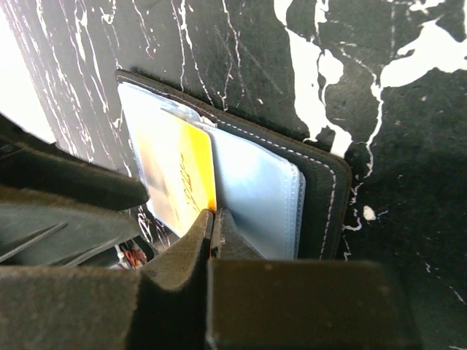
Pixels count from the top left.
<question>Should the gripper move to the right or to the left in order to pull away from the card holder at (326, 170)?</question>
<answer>left</answer>
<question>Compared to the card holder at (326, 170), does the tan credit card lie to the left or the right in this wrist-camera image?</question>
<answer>left</answer>
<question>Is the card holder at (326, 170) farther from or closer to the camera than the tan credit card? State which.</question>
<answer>closer</answer>
